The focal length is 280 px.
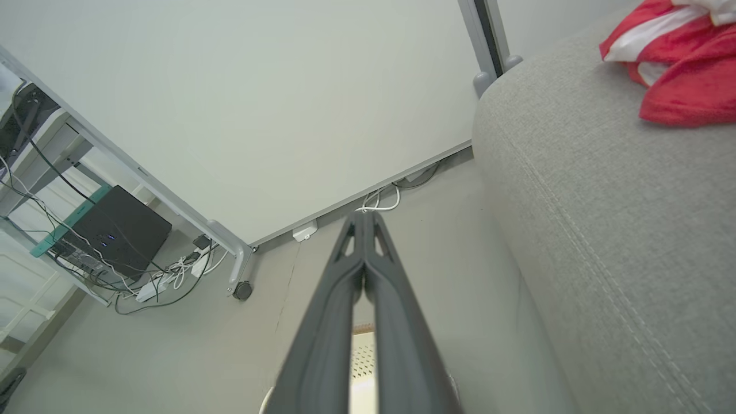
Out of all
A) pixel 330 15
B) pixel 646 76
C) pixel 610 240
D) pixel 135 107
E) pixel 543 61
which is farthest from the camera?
pixel 135 107

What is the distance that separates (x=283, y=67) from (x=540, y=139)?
599mm

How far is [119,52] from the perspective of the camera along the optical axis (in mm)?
635

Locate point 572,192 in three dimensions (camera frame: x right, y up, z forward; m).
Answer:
(0.170, 0.010, 0.225)

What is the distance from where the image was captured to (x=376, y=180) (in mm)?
886

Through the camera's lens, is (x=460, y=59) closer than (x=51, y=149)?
Yes

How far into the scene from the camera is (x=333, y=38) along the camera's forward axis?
0.629 metres

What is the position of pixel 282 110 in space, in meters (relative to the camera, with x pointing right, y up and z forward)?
(-0.220, 0.248, 0.738)

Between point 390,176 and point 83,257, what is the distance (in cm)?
175.2

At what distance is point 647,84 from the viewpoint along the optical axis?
8.73 inches

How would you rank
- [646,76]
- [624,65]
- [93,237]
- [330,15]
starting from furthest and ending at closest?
[93,237] → [330,15] → [624,65] → [646,76]

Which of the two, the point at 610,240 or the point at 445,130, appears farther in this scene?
the point at 445,130

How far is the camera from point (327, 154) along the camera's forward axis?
0.823m

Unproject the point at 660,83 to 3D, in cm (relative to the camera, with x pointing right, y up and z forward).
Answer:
(21.0, 8.7, 18.6)

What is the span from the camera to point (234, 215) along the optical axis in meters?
0.976

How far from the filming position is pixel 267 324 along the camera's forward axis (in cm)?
83.4

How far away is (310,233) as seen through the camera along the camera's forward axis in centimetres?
103.8

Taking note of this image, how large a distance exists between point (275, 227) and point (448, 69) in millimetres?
749

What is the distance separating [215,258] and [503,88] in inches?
54.29

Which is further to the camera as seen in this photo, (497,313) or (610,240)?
(497,313)

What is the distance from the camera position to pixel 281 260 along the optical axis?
103.1 centimetres

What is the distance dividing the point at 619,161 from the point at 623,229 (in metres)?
0.058

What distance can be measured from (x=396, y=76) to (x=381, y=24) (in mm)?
117
